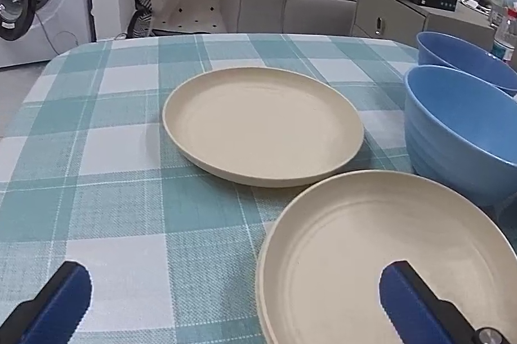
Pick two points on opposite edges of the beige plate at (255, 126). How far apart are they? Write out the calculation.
Physical size ≈ 19.4 cm
Edge pixels: (162, 118), (363, 134)
Apparent size = sqrt((363 - 162)^2 + (134 - 118)^2) = 202 px
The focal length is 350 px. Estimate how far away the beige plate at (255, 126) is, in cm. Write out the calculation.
Depth = focal length * physical size / apparent size = 350 * 19.4 / 202 = 33.6 cm
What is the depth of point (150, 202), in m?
0.271
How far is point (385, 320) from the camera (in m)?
0.195
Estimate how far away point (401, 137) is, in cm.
36.1
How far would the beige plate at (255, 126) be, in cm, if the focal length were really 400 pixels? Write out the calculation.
Depth = focal length * physical size / apparent size = 400 * 19.4 / 202 = 38.4 cm
